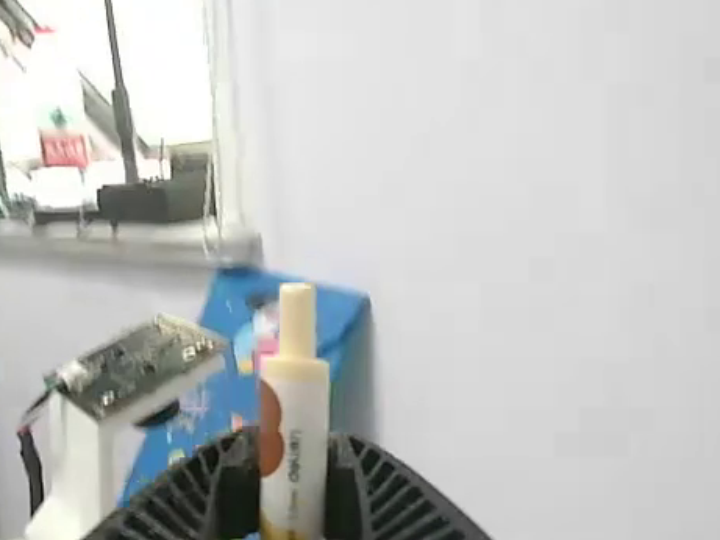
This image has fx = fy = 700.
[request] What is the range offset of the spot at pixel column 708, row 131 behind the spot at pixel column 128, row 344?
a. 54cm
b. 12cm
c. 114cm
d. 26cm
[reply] d
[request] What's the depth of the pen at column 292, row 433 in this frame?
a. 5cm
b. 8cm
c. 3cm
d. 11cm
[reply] d
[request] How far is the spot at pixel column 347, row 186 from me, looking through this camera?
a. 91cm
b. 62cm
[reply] b
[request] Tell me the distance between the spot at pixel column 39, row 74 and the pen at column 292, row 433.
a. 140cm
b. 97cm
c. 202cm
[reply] b
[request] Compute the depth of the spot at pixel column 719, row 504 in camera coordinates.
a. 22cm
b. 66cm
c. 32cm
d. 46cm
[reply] d
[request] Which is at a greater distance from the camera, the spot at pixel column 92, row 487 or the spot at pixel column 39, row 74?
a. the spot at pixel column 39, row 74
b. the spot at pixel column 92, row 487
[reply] a
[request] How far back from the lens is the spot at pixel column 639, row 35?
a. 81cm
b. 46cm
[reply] b
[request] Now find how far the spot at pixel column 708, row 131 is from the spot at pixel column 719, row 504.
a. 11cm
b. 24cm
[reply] b
